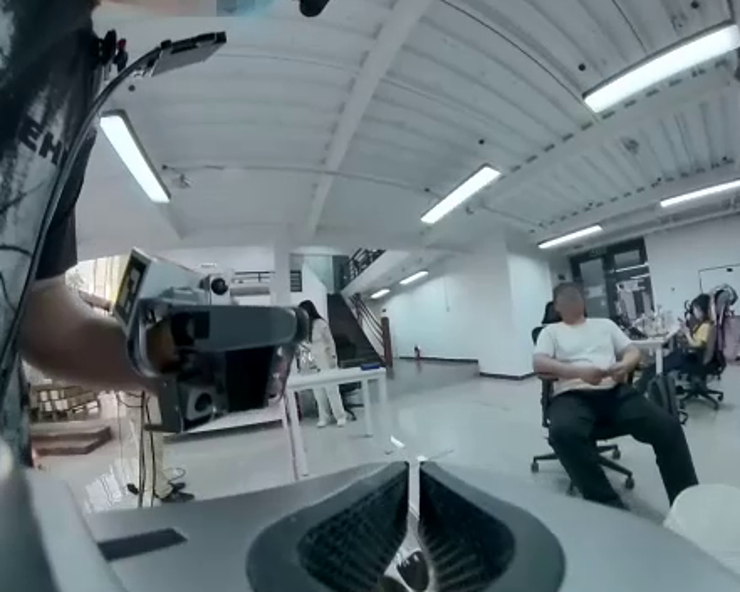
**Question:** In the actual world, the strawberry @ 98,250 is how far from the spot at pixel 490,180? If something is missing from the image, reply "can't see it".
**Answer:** can't see it

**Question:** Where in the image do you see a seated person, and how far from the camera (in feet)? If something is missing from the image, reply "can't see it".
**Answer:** 603,378, 2.9 feet

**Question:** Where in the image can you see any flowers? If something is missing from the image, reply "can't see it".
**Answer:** can't see it

